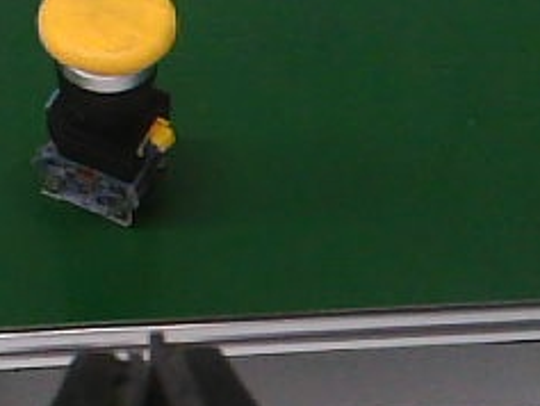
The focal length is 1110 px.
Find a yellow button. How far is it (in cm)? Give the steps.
Position in the image: (105, 21)
Opposite edges: (37, 22), (176, 22)
Size in pixels = 176 − 37 = 139 px
Physical size ≈ 3.7 cm
Depth = focal length × physical size ÷ size in pixels = 1110 × 3.7 ÷ 139 = 29.5 cm
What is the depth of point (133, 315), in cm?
33.1
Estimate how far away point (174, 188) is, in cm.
36.0
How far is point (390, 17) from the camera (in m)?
0.411
